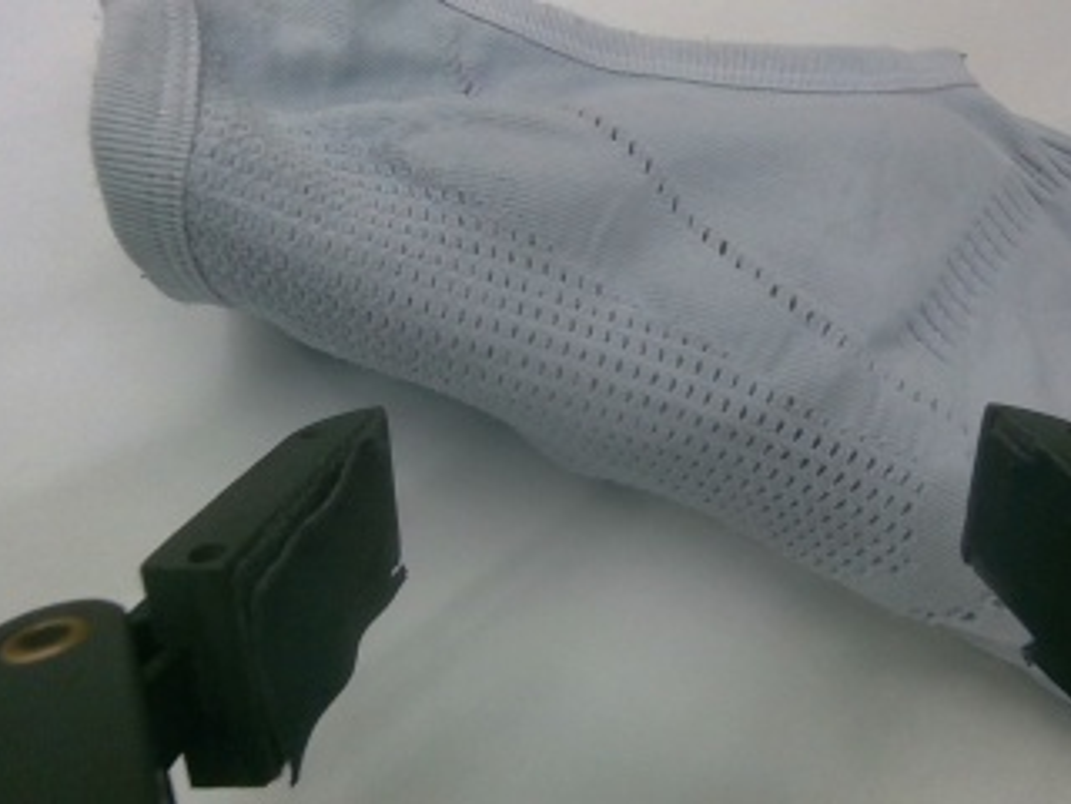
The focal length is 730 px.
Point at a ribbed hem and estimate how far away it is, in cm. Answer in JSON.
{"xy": [148, 65], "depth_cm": 11.9}
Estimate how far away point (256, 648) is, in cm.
6.4
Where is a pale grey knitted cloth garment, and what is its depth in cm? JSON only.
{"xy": [731, 256], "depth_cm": 13.7}
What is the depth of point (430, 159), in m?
0.130
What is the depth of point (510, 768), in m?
0.142
